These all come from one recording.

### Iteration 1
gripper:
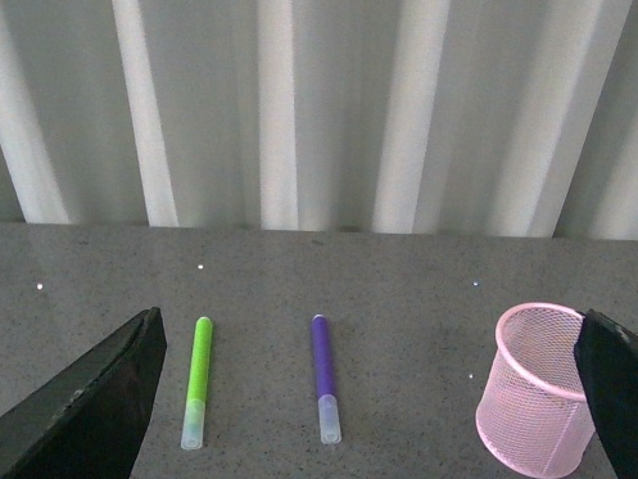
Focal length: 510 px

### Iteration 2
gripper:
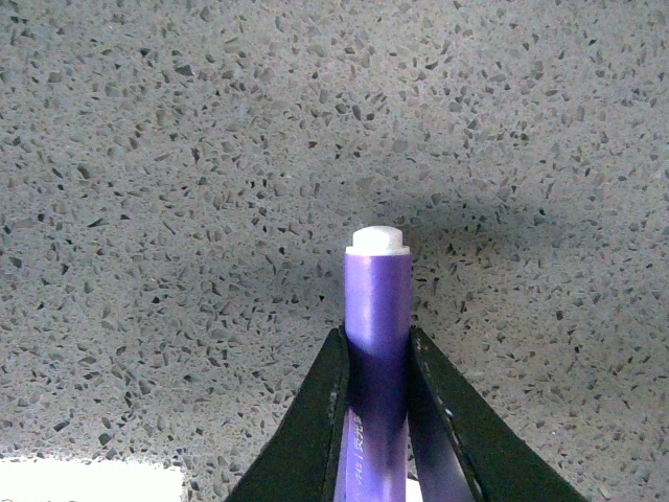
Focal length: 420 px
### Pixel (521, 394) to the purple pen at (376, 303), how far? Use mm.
55 mm.

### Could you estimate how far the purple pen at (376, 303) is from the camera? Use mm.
88 mm.

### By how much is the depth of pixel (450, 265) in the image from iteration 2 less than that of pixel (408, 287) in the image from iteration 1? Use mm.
462 mm.

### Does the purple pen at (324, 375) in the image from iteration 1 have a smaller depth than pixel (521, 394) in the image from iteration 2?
No.

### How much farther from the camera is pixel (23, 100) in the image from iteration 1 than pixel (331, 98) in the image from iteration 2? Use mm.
446 mm.

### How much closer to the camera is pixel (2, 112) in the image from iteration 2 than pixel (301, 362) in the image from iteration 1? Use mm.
372 mm.

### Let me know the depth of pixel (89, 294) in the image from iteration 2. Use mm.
101 mm.

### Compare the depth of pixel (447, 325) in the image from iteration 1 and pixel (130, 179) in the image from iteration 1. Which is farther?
Pixel (130, 179) in the image from iteration 1.

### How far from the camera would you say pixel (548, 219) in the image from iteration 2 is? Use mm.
108 mm.

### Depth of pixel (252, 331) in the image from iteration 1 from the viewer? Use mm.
500 mm.

